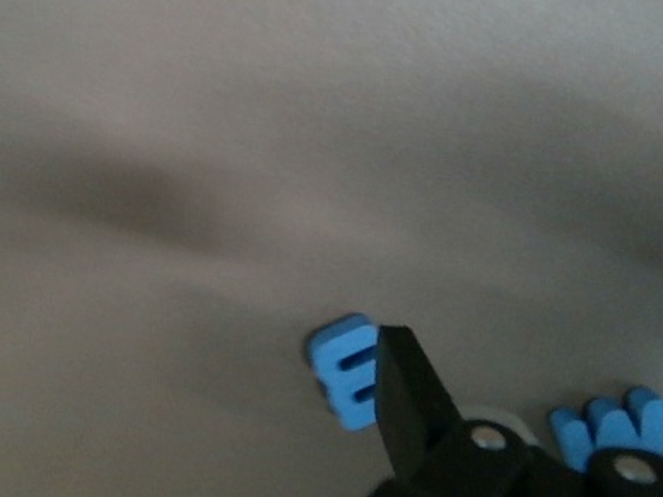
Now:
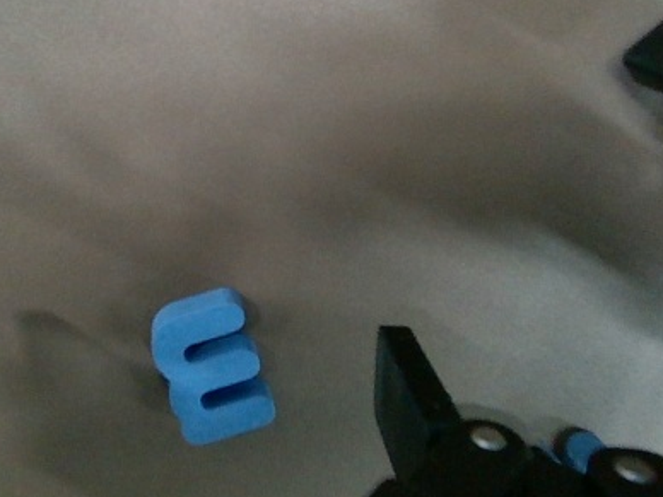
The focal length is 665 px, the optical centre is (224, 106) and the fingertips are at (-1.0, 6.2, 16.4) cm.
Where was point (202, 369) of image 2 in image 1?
[352, 375]
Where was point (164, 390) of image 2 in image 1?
[323, 391]
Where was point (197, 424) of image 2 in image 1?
[351, 416]
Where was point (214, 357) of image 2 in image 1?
[360, 365]
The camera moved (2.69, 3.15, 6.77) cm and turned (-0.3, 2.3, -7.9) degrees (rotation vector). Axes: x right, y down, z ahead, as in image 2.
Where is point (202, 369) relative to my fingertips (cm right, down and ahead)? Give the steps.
Same point in image 1: (352, 375)
Lens distortion: small
Corrected for the turn = (352, 375) rotated by (0.3, -2.3, 7.9) degrees = (287, 383)
Disparity in x = 287 - 202 = 85 px
Pixels from centre = 287 - 224 = 63 px
Depth = (focal length * move right - pixels from centre * move ahead) / disparity = (665 * 2.69 - 63 * 6.77) / 85 = (1788.85 - 426.51) / 85 = 1362.34 / 85 = 16.0 cm
Right of the camera = (x - centre x) * depth / focal length = (202 - 224) * 16.0 / 665 = -0.5 cm
Down from the camera = (y - centre y) * depth / focal length = (369 - 106) * 16.0 / 665 = 6.3 cm
Offset = (right, down, depth) - fingertips = (-0.5, 6.3, 16.0) - (-1.0, 6.2, 16.4) = (0.5, 0.1, -0.4) cm
Between the fingers? yes
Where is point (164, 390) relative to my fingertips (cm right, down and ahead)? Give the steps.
Same point in image 1: (323, 391)
Lens distortion: small
Corrected for the turn = (323, 391) rotated by (0.3, -2.3, 7.9) degrees = (256, 395)
Disparity in x = 256 - 164 = 92 px
Pixels from centre = 256 - 224 = 32 px
Depth = (focal length * move right - pixels from centre * move ahead) / disparity = (665 * 2.69 - 32 * 6.77) / 92 = (1788.85 - 216.64) / 92 = 1572.21 / 92 = 17.1 cm
Right of the camera = (x - centre x) * depth / focal length = (164 - 224) * 17.1 / 665 = -1.5 cm
Down from the camera = (y - centre y) * depth / focal length = (390 - 106) * 17.1 / 665 = 7.3 cm
Offset = (right, down, depth) - fingertips = (-1.5, 7.3, 17.1) - (-1.0, 6.2, 16.4) = (-0.5, 1.1, 0.7) cm
Between the fingers? maybe
